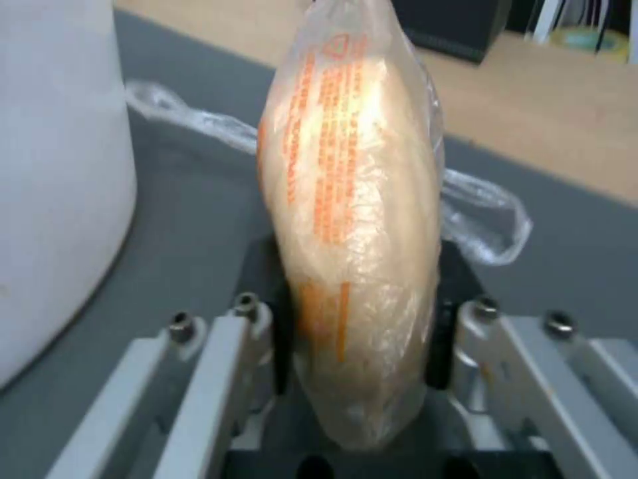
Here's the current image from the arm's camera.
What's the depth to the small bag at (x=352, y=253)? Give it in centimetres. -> Close to 8.7 cm.
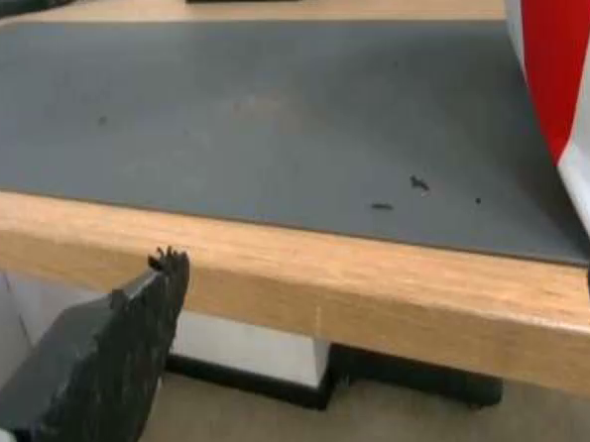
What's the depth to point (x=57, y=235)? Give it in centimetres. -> Close to 28.5 cm.
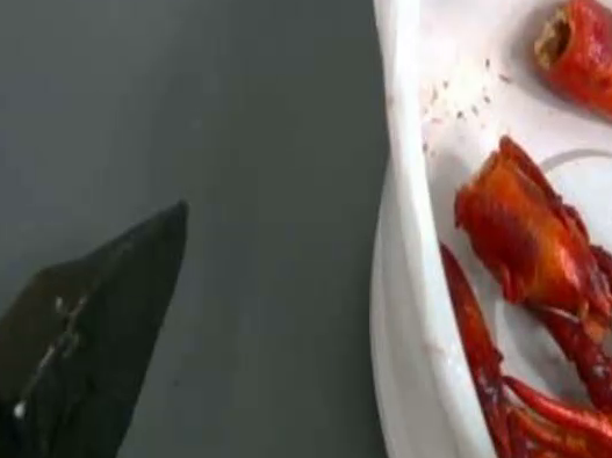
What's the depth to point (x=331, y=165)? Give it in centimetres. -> Close to 20.1 cm.
